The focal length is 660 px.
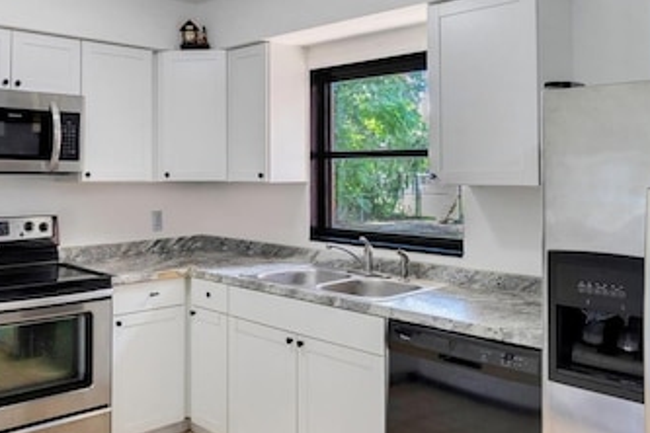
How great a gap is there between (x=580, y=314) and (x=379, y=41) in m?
1.85

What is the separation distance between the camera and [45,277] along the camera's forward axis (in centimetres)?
300

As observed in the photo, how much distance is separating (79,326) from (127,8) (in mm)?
1795

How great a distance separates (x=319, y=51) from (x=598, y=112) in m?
1.99

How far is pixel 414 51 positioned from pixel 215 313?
5.40 feet

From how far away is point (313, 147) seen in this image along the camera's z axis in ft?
12.8

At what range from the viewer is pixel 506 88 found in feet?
8.80

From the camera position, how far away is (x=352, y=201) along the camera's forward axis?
376 centimetres

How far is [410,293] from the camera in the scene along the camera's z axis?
2916 mm

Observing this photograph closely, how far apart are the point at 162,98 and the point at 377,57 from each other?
1.23 metres

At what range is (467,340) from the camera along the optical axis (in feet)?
7.87

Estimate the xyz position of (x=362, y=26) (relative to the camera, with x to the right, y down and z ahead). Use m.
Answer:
(0.17, -0.94, 3.30)

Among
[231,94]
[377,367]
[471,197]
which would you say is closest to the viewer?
[377,367]

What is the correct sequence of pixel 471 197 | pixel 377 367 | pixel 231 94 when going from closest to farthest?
1. pixel 377 367
2. pixel 471 197
3. pixel 231 94

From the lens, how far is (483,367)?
7.78 ft

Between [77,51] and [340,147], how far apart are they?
1561 millimetres

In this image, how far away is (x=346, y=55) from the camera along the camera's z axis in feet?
12.0

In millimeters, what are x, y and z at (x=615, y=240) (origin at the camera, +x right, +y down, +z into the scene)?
(805, 66, 2050)

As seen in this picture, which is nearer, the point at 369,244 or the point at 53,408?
the point at 53,408

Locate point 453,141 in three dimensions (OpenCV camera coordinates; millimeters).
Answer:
(509, -311, 2825)

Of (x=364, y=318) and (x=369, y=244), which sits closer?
(x=364, y=318)

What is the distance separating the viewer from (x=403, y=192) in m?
3.52

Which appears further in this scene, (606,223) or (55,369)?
(55,369)
